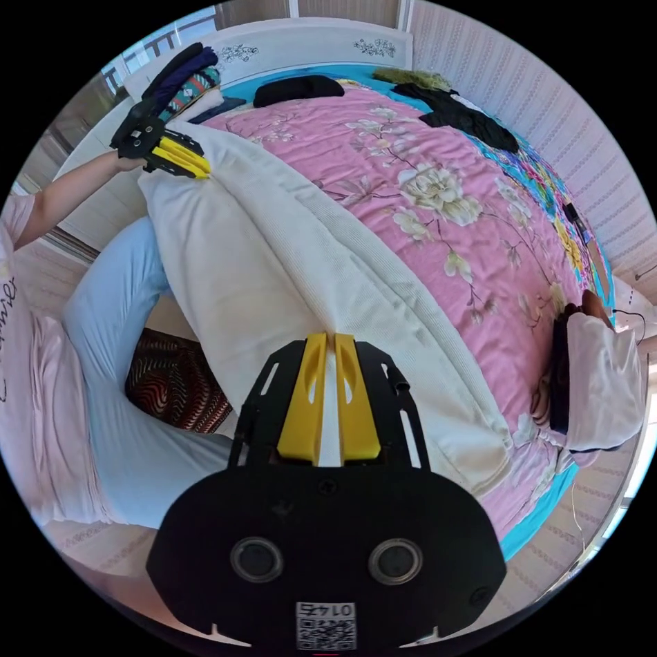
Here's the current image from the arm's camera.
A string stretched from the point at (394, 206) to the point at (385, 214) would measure 32 millimetres.
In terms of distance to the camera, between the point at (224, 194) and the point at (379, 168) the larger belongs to the point at (379, 168).
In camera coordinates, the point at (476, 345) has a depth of 238 millimetres.
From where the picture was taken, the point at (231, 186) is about 271 millimetres away.
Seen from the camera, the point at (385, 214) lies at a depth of 277 millimetres.
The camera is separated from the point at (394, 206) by 283 millimetres.
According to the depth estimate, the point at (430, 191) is 299 millimetres from the camera.
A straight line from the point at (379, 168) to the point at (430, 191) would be 113 millimetres long.
